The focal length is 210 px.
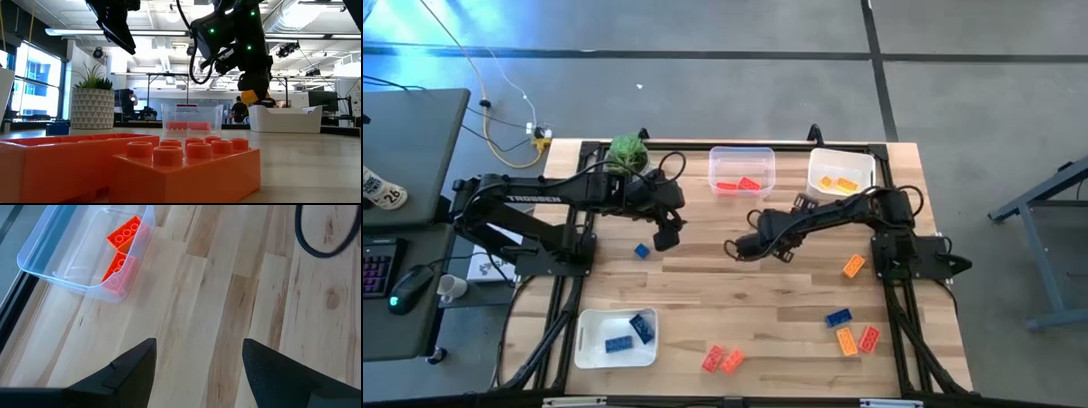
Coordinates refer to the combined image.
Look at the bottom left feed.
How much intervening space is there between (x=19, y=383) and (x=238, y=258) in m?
0.380

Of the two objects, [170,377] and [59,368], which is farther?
[59,368]

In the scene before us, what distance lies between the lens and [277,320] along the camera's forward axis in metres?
0.292

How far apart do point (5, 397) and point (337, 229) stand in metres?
0.435

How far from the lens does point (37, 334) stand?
321 millimetres

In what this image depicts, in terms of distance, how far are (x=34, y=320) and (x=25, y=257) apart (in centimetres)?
10.0

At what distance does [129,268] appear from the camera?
12.02 inches

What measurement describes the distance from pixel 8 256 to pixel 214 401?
5.815 ft

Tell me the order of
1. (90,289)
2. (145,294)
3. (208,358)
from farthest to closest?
(145,294), (208,358), (90,289)

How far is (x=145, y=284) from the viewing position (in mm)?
332

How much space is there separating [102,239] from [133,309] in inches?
5.79

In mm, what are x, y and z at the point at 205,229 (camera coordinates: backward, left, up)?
(-355, -43, 131)

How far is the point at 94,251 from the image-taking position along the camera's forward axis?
1.184 feet

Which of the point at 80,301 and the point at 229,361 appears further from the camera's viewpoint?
the point at 80,301

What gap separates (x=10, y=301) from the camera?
0.328m

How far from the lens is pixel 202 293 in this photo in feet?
1.037

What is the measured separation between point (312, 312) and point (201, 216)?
23.6 centimetres

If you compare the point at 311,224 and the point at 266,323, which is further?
the point at 311,224

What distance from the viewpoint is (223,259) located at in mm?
332

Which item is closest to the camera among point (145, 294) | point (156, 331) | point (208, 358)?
point (208, 358)

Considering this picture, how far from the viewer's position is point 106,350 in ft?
0.988

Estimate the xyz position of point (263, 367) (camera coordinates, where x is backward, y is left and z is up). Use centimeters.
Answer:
(-8.3, -3.4, -2.5)

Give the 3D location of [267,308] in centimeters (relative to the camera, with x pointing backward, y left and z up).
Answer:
(-29.9, -12.8, -0.3)
